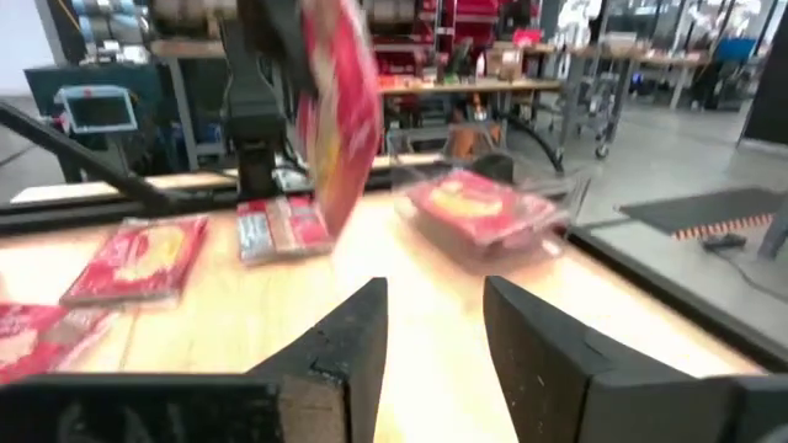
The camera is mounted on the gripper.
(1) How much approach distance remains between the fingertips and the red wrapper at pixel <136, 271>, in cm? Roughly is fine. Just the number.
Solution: 26
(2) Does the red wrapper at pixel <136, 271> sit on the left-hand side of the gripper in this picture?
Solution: Yes.
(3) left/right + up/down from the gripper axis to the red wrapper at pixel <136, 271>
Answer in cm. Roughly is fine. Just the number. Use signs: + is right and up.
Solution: [-28, -13]
